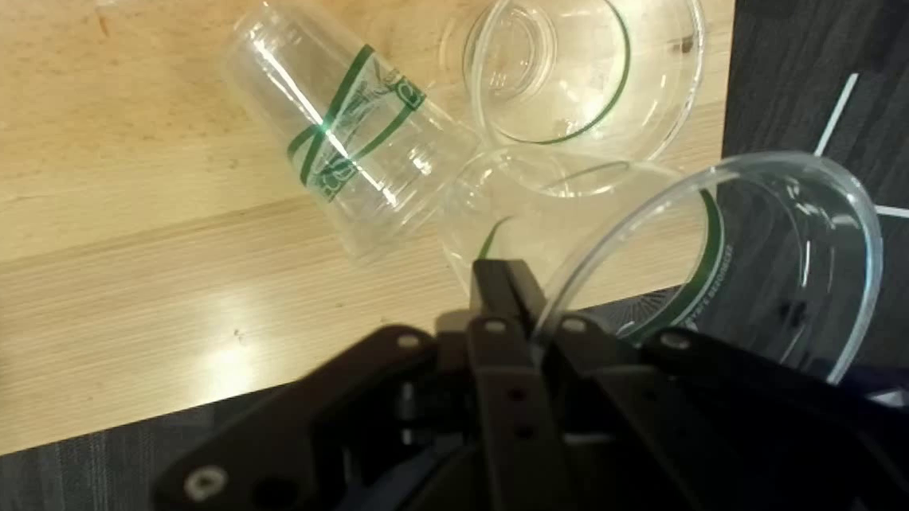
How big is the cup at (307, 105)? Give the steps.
True size ≈ 14.7 cm
Endpoints: (230, 41), (433, 211)
Apparent size = √((433 − 230)² + (211 − 41)²) = 265 px
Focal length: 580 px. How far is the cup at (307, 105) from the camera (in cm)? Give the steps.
Distance from the camera = focal length × true size / apparent size = 580 × 14.7 / 265 = 32.2 cm
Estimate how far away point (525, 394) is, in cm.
9.7
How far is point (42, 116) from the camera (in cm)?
30.3
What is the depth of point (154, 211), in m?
0.332
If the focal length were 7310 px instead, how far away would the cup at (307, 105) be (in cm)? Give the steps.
Distance from the camera = focal length × true size / apparent size = 7310 × 14.7 / 265 = 405.5 cm
